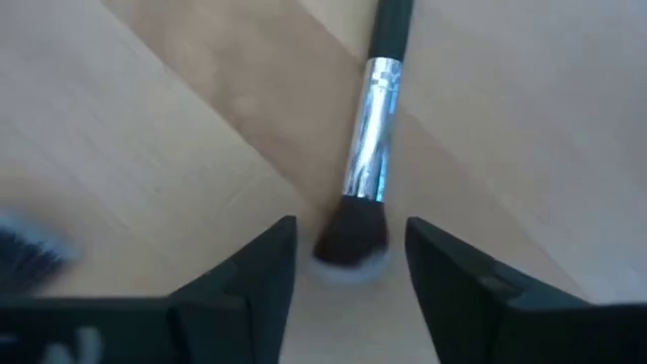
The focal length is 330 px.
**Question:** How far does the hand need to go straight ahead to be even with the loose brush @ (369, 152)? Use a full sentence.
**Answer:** Along where the gripper points, the separation between its tips and the loose brush @ (369, 152) is 0.01 metres.

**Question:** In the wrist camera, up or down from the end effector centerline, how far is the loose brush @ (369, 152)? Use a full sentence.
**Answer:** In the wrist camera image, the vertical offset of the loose brush @ (369, 152) from the gripper's pointing line is 0.03 metres up.

